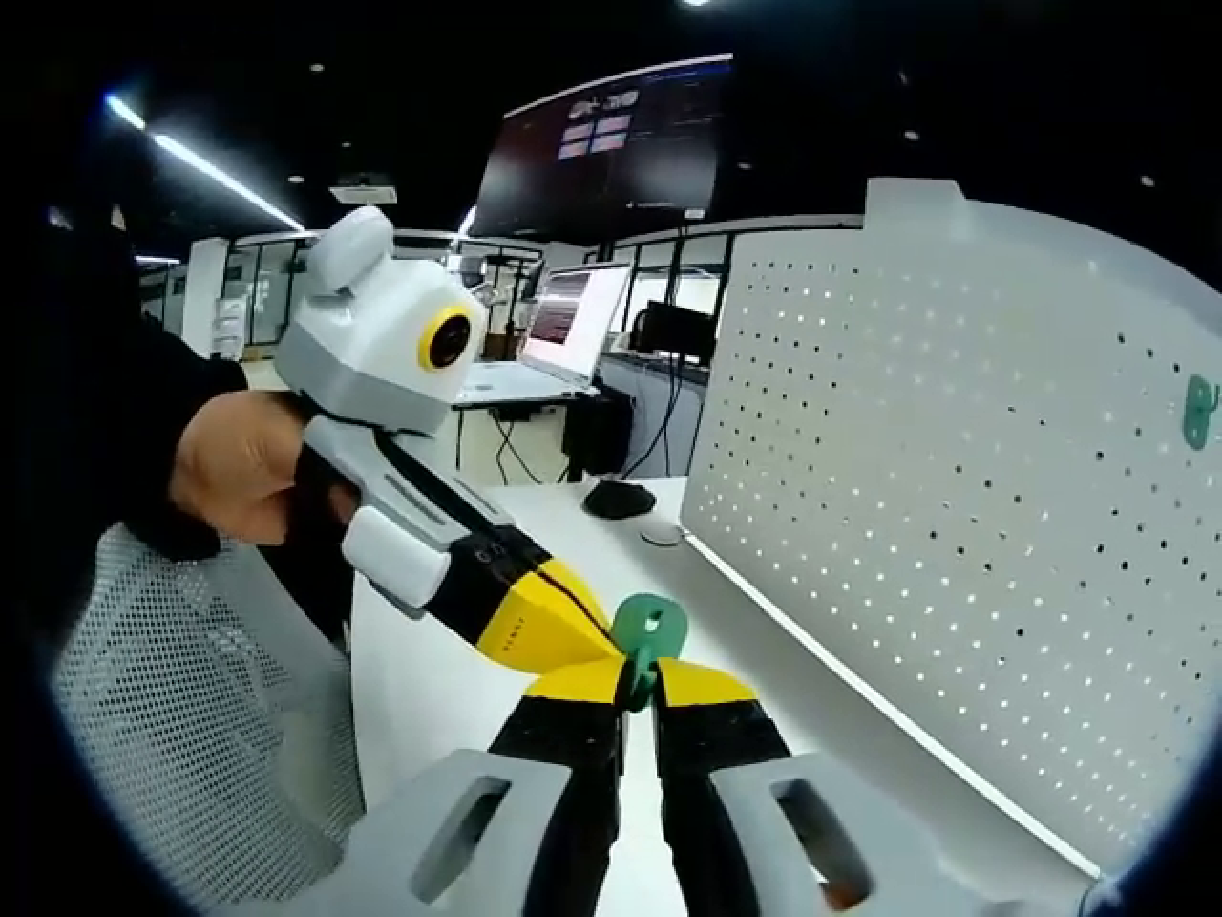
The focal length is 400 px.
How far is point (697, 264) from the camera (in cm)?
462.2
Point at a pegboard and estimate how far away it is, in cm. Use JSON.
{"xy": [944, 467], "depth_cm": 22.4}
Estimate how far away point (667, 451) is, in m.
2.38
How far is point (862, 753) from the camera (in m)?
0.21
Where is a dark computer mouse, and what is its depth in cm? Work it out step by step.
Location: (613, 497)
Opposite edges: (585, 499), (655, 499)
Apparent size = 655 - 585 = 70 px
True size ≈ 9.9 cm
Distance from the camera = focal length · true size / apparent size = 400 · 9.9 / 70 = 56.6 cm
